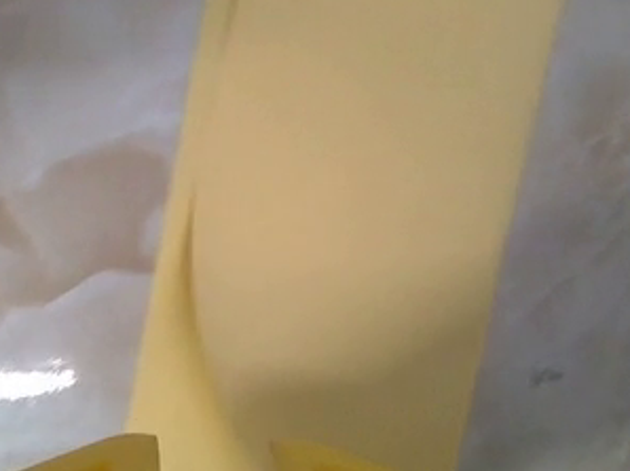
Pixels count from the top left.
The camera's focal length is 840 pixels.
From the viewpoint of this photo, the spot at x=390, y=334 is 21 cm away.
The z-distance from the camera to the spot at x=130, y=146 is 14 cm.
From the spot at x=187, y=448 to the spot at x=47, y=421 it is 3 cm.
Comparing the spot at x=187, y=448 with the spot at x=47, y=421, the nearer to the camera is the spot at x=47, y=421.
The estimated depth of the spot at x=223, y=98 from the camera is 15 cm.
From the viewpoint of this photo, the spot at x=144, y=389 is 16 cm away.
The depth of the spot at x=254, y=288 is 17 cm.
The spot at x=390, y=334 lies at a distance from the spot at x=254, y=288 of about 5 cm.
